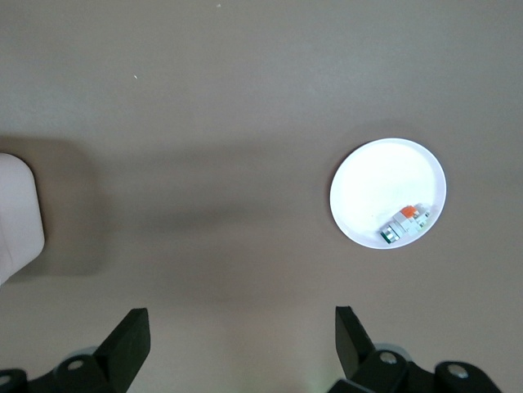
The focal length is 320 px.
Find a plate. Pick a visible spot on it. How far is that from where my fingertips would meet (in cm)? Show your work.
Where the fingertips would meet: at (242, 313), depth: about 16.4 cm
Plate: at (391, 173), depth: about 51.1 cm
Ahead = object depth - fingertip depth = 51.1 - 16.4 = 34.7 cm
Right of the fingertips: about 21.7 cm
Down from the fingertips: about -9.8 cm
Distance = sqrt(ahead^2 + right^2 + down^2) = sqrt(34.7^2 + 21.7^2 + (-9.8)^2) = 42.1 cm
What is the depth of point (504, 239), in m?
0.535
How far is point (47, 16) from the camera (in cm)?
47.8
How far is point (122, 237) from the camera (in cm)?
57.1
